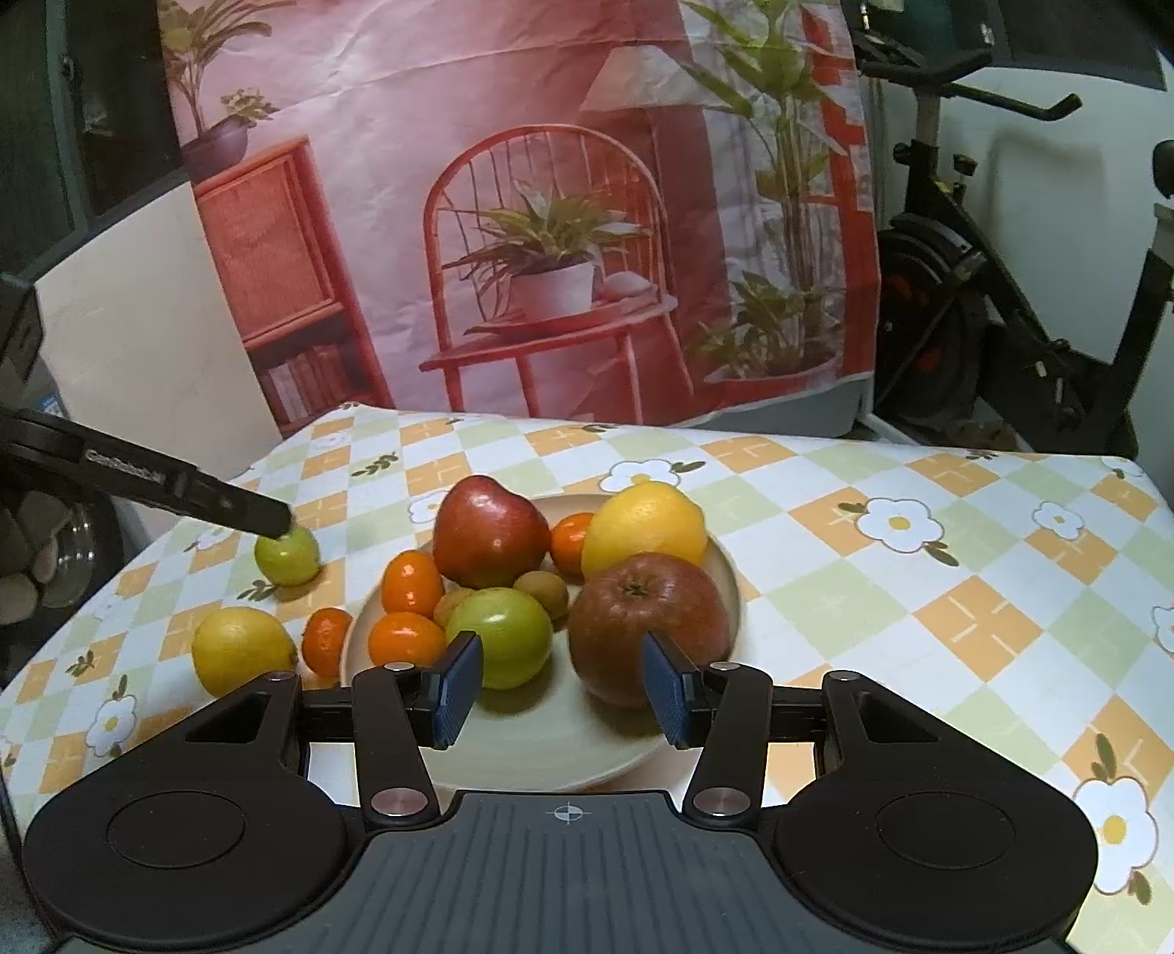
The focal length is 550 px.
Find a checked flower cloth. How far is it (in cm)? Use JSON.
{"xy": [918, 588], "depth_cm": 23.9}
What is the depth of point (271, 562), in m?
0.33
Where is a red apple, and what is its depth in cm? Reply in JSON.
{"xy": [490, 530], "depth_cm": 27.0}
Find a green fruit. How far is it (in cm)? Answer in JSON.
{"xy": [503, 633], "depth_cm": 22.4}
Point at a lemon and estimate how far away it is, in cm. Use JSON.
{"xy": [243, 650], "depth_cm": 24.2}
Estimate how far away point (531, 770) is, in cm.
20.3
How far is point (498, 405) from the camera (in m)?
0.94
